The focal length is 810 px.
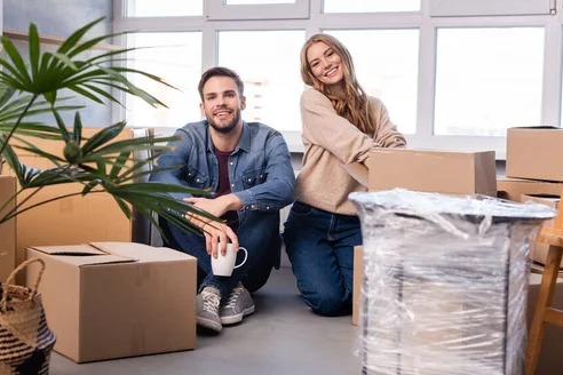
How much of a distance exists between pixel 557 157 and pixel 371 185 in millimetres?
578

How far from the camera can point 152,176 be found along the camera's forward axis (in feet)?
9.94

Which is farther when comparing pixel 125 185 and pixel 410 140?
pixel 410 140

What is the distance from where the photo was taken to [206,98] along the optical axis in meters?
3.11

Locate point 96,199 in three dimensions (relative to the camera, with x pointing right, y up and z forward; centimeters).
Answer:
(-71, -5, 310)

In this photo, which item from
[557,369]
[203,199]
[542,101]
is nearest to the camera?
[557,369]

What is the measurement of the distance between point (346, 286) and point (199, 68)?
5.57ft

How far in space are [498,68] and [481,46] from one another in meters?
0.13

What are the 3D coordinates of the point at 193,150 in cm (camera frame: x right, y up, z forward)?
(-34, 14, 314)

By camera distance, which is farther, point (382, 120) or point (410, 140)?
point (410, 140)

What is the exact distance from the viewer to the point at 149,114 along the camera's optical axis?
14.4 ft

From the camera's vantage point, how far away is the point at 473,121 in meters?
3.83

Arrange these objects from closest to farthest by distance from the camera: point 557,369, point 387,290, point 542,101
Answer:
1. point 387,290
2. point 557,369
3. point 542,101

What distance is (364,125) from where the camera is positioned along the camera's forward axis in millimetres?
3108

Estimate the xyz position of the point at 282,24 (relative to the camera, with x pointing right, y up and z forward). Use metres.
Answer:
(0.00, 0.81, 4.05)

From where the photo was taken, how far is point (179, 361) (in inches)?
91.0

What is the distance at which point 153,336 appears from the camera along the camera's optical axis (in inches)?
93.6

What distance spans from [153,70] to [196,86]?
0.27 m

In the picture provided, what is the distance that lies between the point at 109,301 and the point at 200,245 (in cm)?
76

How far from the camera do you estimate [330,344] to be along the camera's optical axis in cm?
256

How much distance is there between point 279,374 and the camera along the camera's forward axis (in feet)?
7.27

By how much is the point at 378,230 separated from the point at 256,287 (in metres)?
1.47

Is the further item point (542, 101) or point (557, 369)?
point (542, 101)
